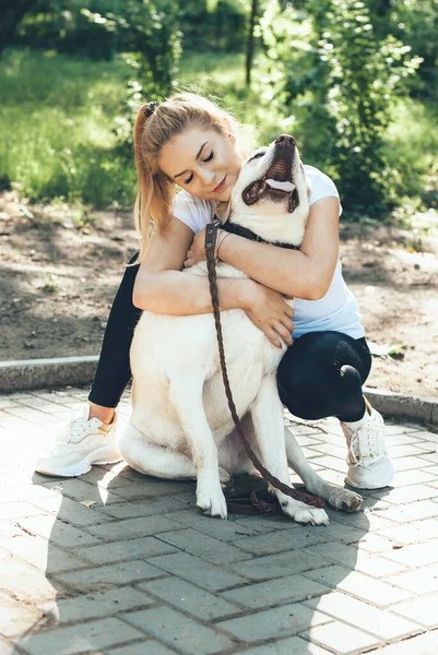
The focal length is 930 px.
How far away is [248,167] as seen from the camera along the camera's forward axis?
10.3ft

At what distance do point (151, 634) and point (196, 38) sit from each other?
26038mm

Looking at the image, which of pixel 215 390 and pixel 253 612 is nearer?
pixel 253 612

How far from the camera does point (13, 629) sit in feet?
7.13

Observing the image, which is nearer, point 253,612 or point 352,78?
point 253,612

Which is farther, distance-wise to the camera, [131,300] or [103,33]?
[103,33]

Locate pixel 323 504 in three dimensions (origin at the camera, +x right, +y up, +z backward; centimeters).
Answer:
(36, -61, -318)

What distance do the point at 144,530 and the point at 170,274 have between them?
2.95 feet

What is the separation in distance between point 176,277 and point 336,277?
663 mm

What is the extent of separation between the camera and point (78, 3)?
75.9 feet

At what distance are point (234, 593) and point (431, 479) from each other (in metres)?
1.35

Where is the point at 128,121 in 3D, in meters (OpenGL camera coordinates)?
(-0.89, 2.02, -9.12)

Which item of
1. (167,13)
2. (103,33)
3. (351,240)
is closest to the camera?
(351,240)

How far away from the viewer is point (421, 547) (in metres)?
2.90

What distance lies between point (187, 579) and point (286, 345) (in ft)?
3.40

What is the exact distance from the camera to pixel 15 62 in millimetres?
18609

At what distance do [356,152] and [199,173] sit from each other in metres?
5.51

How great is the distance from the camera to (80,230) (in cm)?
704

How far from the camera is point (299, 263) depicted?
319 centimetres

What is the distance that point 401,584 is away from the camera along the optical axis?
260 cm

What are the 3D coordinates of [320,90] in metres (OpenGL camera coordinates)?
(0.98, 2.29, -8.96)

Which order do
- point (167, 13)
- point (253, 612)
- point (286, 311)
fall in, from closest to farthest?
point (253, 612) < point (286, 311) < point (167, 13)

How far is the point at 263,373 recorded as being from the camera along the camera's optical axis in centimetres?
325
